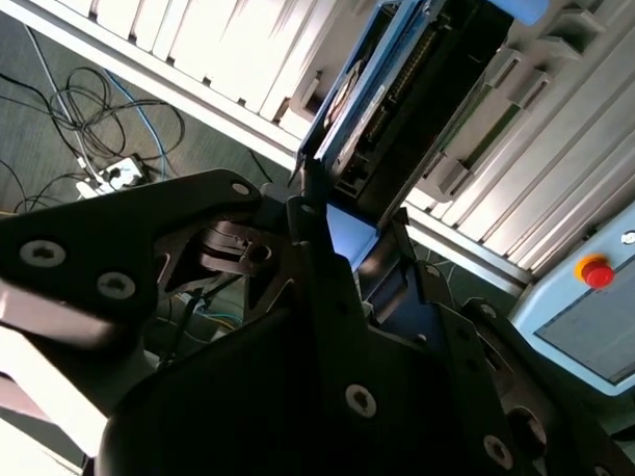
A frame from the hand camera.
depth from camera for the surface at (50, 134)
I need it in centimeters. A rough figure will do. 131
Are the camera and the surface at (156, 5) separated by more than 91 cm? Write 1 for yes and 0 for no. 0
From where this photo was taken, how far away is the surface at (392, 216) (centimeters)? A rough figure will do. 14
Distance, the surface at (128, 158) to the surface at (392, 216) (centimeters)? A rough figure will do. 137
Estimate the true distance between the surface at (90, 142) and the surface at (367, 85). I need it in centimeters. A rough figure will do. 143
